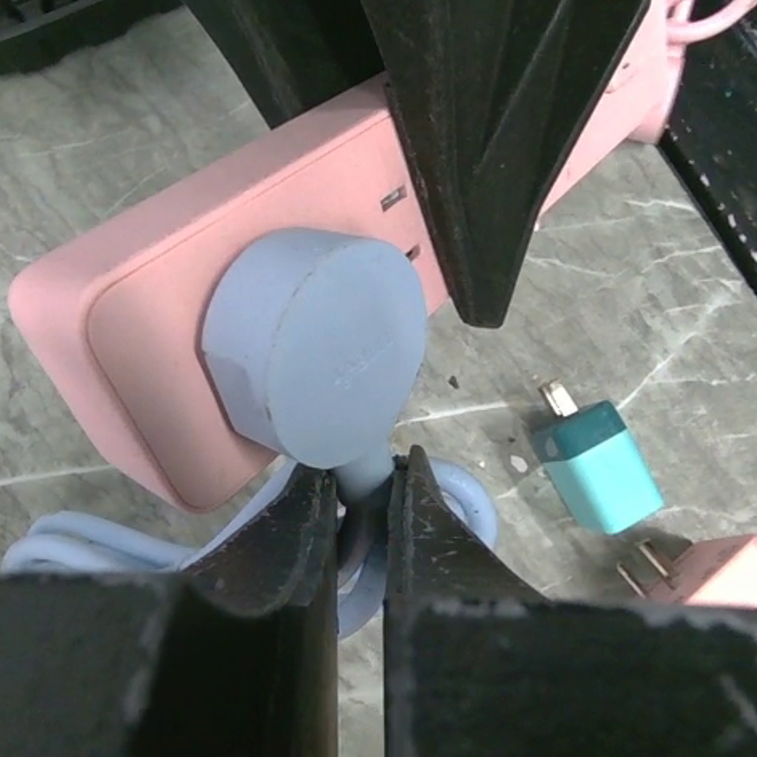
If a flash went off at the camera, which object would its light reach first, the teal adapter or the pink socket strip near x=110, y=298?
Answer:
the pink socket strip
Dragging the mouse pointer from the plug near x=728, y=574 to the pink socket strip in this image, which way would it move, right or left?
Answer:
left
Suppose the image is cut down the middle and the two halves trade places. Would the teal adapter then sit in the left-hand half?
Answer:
yes
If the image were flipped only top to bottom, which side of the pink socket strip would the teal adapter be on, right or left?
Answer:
right
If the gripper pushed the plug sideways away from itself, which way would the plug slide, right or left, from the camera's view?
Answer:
right
